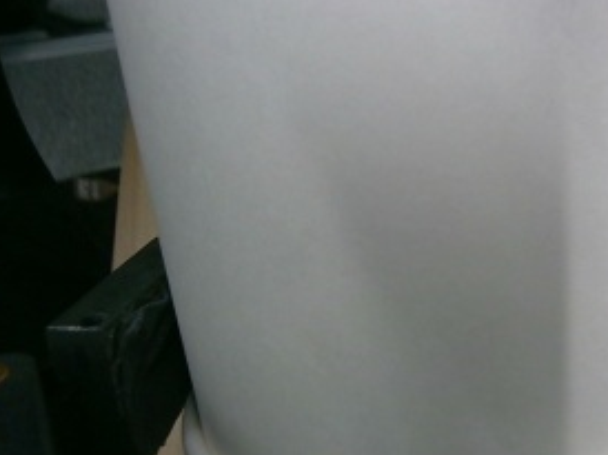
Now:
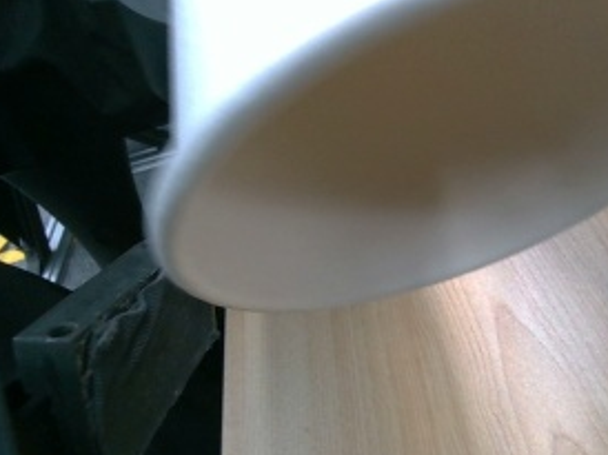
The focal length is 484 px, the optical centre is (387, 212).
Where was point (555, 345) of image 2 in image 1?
hidden
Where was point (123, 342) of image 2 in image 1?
on the gripper
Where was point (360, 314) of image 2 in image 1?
hidden
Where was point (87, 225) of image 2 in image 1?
out of view
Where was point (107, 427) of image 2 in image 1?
on the gripper
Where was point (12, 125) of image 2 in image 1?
out of view
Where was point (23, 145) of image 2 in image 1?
out of view
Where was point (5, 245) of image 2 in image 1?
out of view
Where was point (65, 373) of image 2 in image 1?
on the gripper
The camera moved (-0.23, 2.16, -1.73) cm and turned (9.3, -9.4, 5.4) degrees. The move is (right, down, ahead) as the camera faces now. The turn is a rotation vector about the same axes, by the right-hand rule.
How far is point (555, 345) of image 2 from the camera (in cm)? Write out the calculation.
In image 1: hidden, so can't triangulate
Depth ~ 19.8 cm
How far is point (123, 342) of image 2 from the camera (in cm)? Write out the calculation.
In image 1: it moves with the camera, so can't triangulate
Depth ~ 6.3 cm
